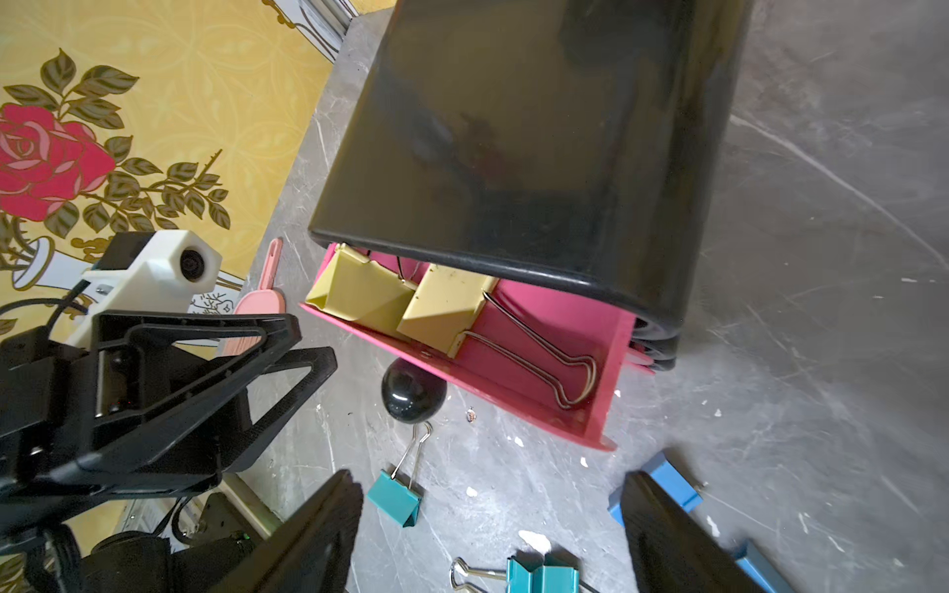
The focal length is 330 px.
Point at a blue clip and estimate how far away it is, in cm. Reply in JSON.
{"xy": [390, 495], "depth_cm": 31.0}
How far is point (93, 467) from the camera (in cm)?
12.8
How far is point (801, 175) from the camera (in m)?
0.243
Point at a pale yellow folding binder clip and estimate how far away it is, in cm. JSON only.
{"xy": [357, 291], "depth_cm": 17.6}
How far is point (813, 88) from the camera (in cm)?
25.5
